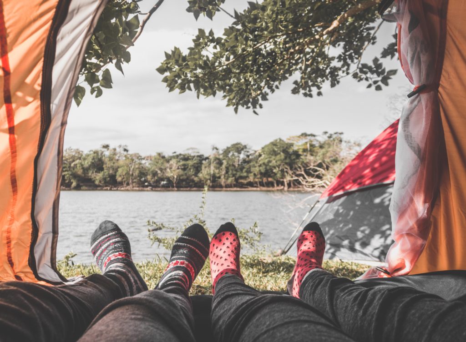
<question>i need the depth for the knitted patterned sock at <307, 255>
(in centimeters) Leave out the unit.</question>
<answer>103.0</answer>
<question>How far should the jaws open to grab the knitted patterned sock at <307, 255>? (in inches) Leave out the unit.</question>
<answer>3.1</answer>
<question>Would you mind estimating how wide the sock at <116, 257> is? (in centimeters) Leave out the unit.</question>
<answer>10.7</answer>
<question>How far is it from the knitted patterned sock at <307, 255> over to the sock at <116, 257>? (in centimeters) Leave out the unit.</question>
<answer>55.4</answer>
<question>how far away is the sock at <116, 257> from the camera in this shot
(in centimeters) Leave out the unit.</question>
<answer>97.5</answer>
